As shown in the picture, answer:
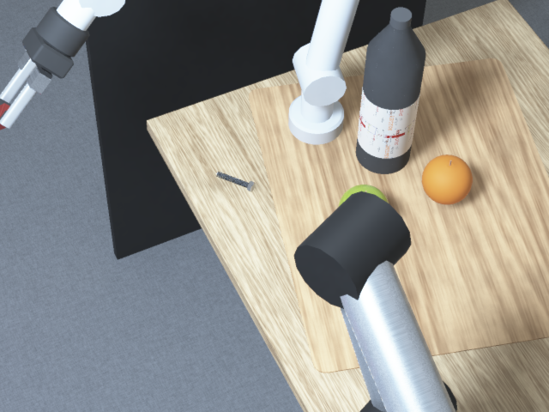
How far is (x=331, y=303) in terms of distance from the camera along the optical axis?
1.497 metres

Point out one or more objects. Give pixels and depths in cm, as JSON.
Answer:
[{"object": "bottle", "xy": [390, 95], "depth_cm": 194.1}]

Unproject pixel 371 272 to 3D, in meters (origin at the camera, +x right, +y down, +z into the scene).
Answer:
(0.108, 0.074, 1.451)

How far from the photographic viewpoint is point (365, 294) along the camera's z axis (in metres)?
1.448

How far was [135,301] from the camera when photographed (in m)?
2.798

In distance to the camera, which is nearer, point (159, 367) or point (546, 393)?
point (546, 393)

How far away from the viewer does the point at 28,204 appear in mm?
2949

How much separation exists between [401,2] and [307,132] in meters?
0.647

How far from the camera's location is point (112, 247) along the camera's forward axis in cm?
288.2

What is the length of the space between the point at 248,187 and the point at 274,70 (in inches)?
24.21

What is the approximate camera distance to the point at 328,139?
211.5 cm

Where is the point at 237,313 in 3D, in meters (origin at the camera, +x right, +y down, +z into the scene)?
(-0.080, 0.230, 2.784)

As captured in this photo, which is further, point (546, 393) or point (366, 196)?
point (546, 393)

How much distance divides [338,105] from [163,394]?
83.4 centimetres

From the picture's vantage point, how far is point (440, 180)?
2003 millimetres

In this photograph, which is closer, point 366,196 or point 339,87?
point 366,196

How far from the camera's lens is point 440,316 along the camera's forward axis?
1929 mm

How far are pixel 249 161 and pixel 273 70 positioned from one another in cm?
55.3
